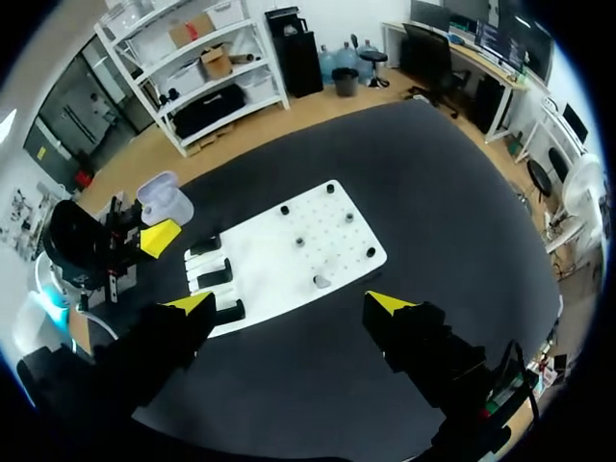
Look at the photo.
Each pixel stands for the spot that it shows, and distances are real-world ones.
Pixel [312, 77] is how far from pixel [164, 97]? about 146 centimetres
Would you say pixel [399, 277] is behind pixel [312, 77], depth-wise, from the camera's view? no
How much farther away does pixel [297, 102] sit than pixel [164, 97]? about 51 centimetres
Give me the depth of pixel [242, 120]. about 184 centimetres
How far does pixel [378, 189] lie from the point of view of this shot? about 32 centimetres
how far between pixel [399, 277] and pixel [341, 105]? about 187 centimetres
